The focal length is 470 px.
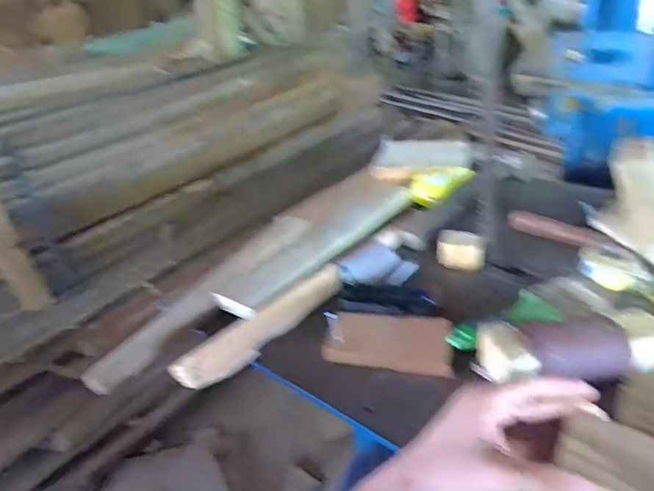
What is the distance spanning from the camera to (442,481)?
34.2 centimetres

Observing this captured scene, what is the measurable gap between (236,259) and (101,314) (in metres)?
1.014

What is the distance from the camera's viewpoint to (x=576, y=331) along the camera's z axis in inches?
17.39

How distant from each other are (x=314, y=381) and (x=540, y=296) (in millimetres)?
287

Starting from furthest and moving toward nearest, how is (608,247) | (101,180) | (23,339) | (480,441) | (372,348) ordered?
1. (101,180)
2. (23,339)
3. (608,247)
4. (372,348)
5. (480,441)

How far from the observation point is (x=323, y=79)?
2327mm

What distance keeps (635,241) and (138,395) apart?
1221mm

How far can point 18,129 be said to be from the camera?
1346 millimetres

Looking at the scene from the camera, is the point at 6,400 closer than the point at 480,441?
No

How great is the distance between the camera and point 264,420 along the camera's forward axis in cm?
135.5

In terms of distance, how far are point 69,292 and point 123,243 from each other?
21.7cm

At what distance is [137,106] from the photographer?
1.569m

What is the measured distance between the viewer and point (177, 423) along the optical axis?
1.324m

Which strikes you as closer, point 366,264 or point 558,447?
point 558,447

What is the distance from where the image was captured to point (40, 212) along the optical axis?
1.408 metres

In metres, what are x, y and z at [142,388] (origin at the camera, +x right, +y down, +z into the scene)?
(-0.514, 0.397, 1.293)

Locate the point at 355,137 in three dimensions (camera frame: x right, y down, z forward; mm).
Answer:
(137, -525, 2255)

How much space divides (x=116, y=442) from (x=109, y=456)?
0.036 meters

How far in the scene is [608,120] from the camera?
929 mm

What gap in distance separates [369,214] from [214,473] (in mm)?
882

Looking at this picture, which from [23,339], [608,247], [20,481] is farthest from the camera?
[23,339]

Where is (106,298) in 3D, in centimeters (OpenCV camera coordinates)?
(-69.0, 16.5, 145.9)

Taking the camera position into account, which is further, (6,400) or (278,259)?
(6,400)
